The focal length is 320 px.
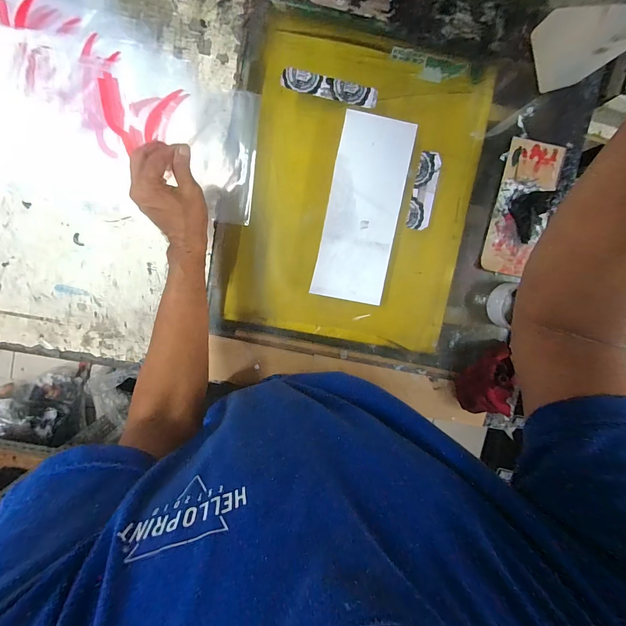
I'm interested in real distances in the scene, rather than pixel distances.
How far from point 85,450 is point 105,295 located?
31.2cm

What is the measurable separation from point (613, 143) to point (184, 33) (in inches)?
22.05

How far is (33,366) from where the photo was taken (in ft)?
4.347

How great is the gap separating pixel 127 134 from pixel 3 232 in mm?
251

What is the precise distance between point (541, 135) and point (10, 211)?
873 millimetres

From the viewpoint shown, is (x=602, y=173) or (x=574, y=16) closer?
(x=602, y=173)

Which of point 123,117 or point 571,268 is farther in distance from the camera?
point 123,117

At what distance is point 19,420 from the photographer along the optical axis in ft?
3.677

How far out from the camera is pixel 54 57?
44.7cm

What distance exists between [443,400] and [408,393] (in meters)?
0.064

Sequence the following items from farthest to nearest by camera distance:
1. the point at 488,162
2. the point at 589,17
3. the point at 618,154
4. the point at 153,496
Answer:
the point at 488,162
the point at 589,17
the point at 153,496
the point at 618,154

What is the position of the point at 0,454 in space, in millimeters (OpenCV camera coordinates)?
(-931, 422, 966)

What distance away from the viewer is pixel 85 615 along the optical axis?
0.161 metres

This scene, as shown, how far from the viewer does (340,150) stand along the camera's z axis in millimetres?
496

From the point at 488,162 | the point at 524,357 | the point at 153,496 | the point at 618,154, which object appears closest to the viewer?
the point at 618,154

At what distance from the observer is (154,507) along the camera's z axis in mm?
211

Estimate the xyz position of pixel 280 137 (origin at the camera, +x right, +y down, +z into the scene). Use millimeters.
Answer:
(-55, -301, 532)

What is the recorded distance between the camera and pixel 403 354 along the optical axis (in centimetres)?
55.6

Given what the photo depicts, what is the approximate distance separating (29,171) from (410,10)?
2.064ft

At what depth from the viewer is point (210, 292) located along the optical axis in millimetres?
526

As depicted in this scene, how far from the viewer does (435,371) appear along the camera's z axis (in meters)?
0.559

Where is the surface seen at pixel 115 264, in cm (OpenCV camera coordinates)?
(-32.1, -7.9, 51.4)

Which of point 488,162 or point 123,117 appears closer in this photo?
point 123,117
